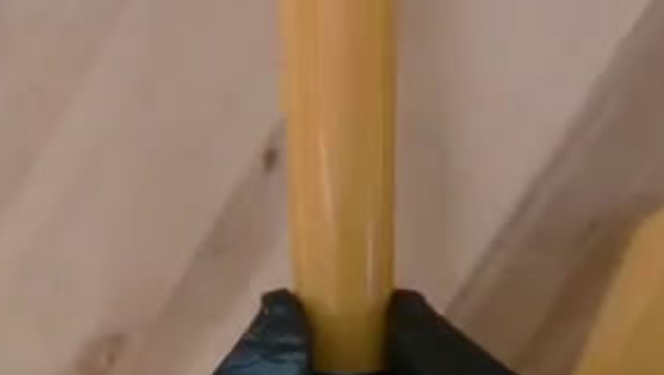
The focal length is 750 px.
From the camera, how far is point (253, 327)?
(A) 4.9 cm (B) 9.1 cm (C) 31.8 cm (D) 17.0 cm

(B)

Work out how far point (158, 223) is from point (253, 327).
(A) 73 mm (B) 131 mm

(A)

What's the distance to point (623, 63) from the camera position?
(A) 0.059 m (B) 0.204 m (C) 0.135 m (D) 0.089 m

(C)

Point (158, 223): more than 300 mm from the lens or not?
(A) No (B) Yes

(A)

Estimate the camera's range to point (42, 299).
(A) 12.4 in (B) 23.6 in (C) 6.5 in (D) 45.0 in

(C)

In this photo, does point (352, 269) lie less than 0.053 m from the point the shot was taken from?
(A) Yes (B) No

(B)

